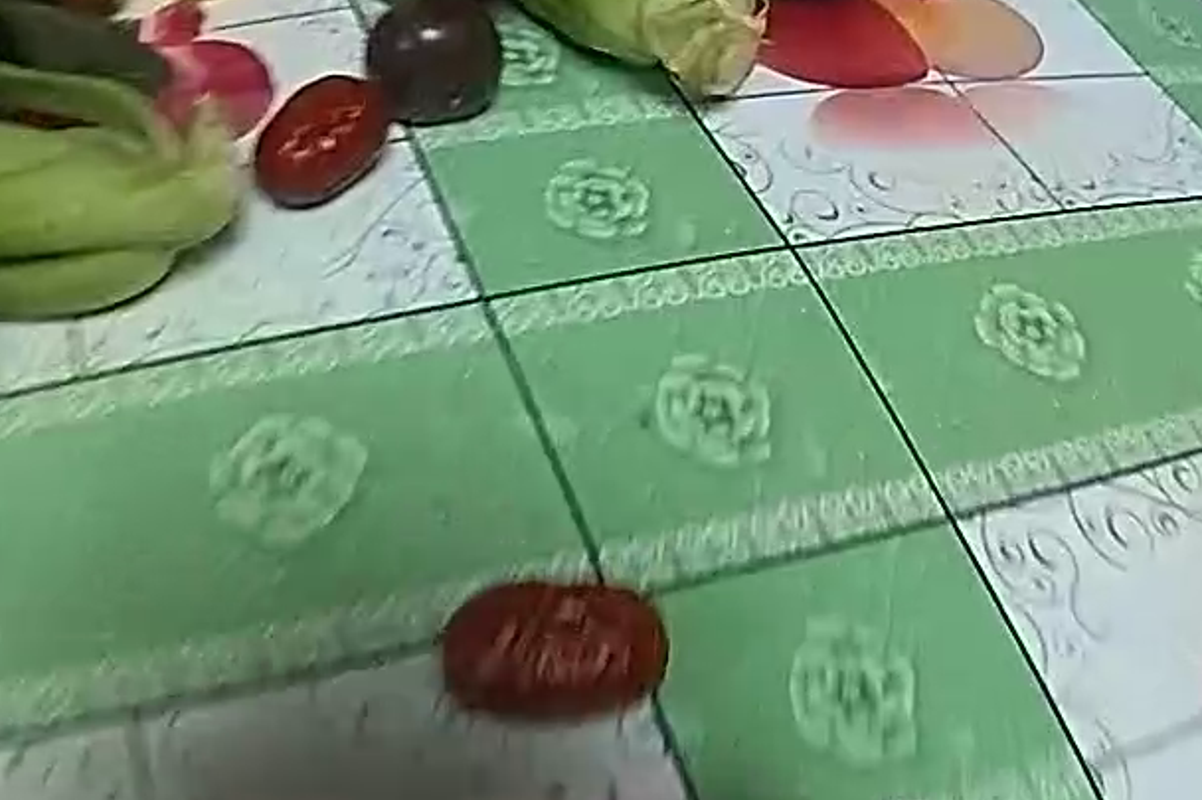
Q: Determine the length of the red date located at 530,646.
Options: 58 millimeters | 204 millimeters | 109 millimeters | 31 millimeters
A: 31 millimeters
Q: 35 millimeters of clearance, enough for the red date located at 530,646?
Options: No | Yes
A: Yes
